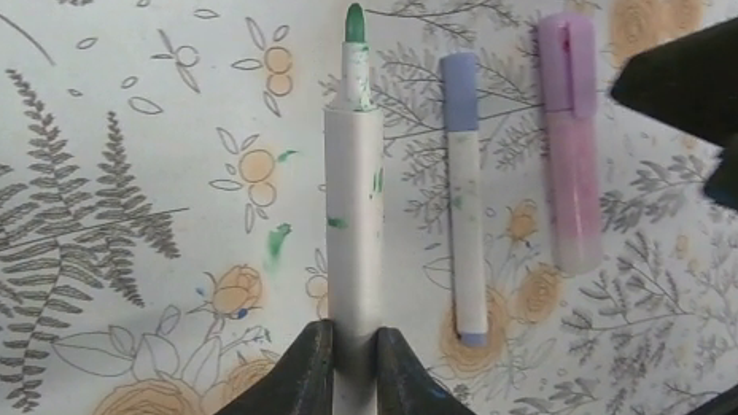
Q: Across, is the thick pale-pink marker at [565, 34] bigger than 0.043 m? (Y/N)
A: N.
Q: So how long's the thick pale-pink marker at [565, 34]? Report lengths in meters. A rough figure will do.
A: 0.12 m.
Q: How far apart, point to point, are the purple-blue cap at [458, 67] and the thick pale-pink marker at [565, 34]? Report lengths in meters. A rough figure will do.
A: 0.06 m.
